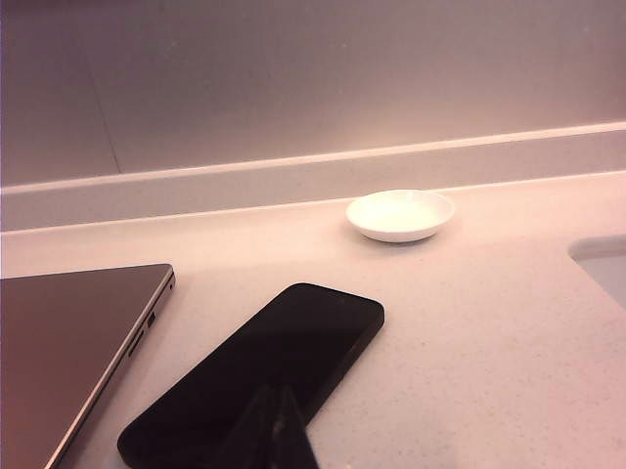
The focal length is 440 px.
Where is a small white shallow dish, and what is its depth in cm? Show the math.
Location: (401, 215)
Opposite edges: (346, 215), (452, 215)
Size in pixels = 452 - 346 = 106 px
Actual size ≈ 9.8 cm
Depth = focal length · actual size / size in pixels = 440 · 9.8 / 106 = 40.7 cm
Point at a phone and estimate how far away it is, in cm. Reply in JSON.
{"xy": [305, 339], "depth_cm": 27.8}
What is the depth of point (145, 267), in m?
0.373
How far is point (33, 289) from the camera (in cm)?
36.1
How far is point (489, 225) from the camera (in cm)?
41.7
